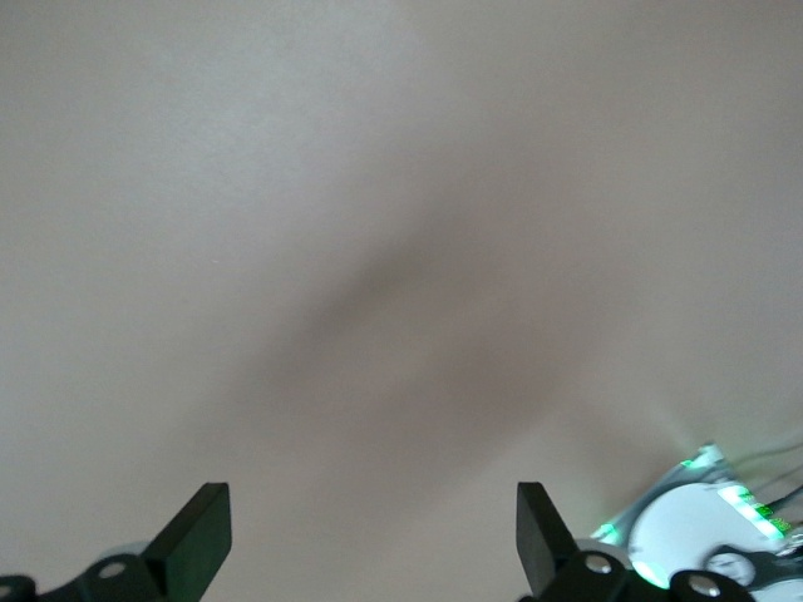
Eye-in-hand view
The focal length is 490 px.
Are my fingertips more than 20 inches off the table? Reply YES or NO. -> NO
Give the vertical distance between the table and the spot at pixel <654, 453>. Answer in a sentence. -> Relative to the table, the height of the spot at pixel <654, 453> is 0.0 inches.
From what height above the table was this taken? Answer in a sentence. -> The camera is 18.0 inches above the table.
